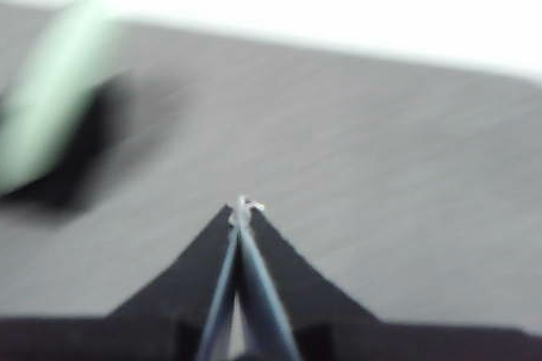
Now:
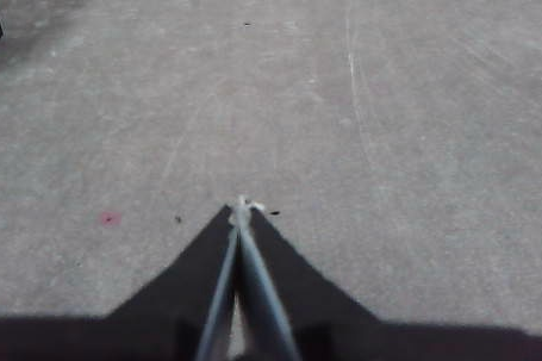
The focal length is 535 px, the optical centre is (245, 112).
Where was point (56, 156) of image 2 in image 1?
hidden
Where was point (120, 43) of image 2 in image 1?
[216, 166]
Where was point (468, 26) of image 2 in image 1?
[515, 207]
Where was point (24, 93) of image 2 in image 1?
[139, 210]
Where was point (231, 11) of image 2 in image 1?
[311, 144]
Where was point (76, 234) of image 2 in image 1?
out of view
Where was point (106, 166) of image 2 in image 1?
hidden
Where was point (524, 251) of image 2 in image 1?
out of view
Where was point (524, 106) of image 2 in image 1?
out of view
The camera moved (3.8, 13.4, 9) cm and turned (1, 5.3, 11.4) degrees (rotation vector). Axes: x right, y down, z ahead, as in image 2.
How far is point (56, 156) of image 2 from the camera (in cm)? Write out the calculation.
In image 1: hidden, so can't triangulate
Estimated depth ≈ 32.9 cm
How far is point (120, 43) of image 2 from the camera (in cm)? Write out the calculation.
In image 1: (216, 166)
Lens distortion: small
Corrected for the turn = (216, 166) rotated by (-1, -5.3, -11.4) degrees = (179, 186)
Parallax in y = 186 − 43 = 143 px
Pixels from centre = 186 − 112 = 74 px
Depth = (focal length × move down − pixels from centre × move ahead) / parallax = (535 × 13.4 − 74 × 9) / 143 = (7169 − 666) / 143 = 6503 / 143 = 45.5 cm
